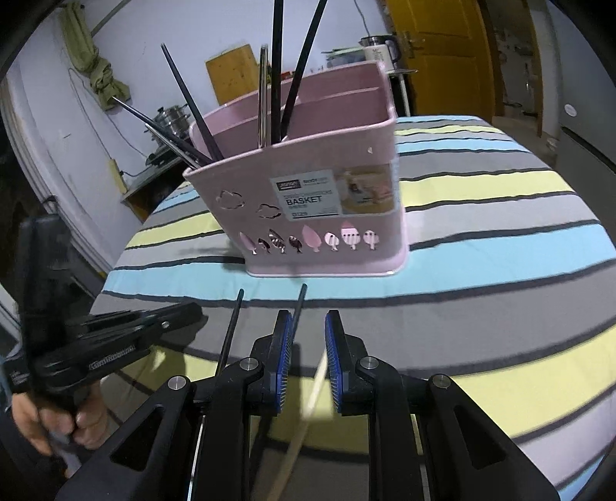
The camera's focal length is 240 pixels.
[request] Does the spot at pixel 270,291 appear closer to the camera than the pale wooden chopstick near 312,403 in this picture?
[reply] No.
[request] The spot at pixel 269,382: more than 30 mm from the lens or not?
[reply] Yes.
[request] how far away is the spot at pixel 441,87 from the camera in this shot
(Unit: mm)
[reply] 1047 mm.
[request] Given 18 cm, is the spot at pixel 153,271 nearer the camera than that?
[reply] No.
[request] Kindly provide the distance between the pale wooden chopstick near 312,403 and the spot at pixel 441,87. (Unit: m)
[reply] 1.75 m.
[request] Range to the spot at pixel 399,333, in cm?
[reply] 13 cm.
